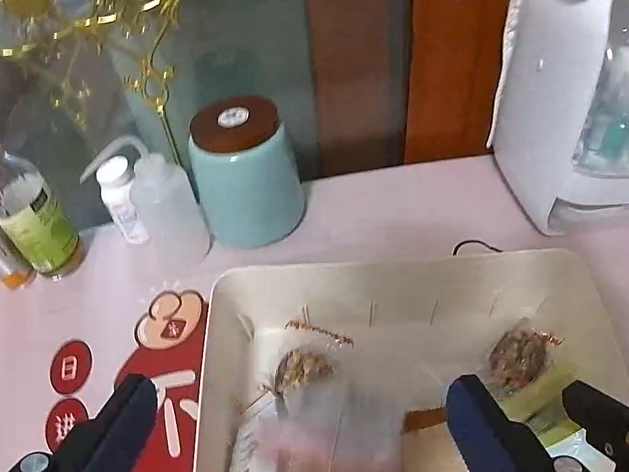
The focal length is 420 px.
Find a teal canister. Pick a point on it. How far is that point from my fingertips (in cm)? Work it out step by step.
Where the fingertips would meet: at (295, 377), depth ~ 13.1 cm
Teal canister: at (252, 197), depth ~ 40.1 cm
Forward = object depth - fingertip depth = 40.1 - 13.1 = 27.0 cm
Right of the fingertips ~ -4.2 cm
Down from the fingertips ~ -10.5 cm
Distance = sqrt(forward**2 + right**2 + down**2) = sqrt(27.0**2 + (-4.2)**2 + (-10.5)**2) = 29.3 cm
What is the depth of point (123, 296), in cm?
43.4
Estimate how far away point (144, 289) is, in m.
0.438
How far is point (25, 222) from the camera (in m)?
0.380
